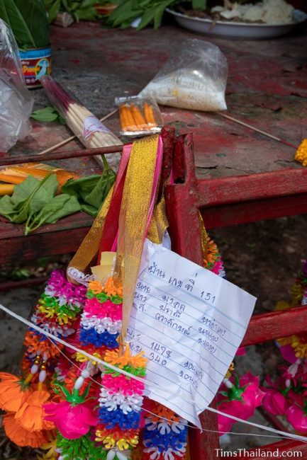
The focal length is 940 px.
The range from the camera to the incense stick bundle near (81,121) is 1.34 m.
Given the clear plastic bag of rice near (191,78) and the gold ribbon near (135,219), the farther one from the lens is the clear plastic bag of rice.
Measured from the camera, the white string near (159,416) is 1.06 m away.
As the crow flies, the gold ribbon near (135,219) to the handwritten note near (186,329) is 0.13 m.
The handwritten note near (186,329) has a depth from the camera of 1.04 m.
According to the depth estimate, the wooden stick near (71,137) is 1.36 m from the camera.
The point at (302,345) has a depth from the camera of 1.39 m.
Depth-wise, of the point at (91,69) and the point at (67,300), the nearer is the point at (67,300).
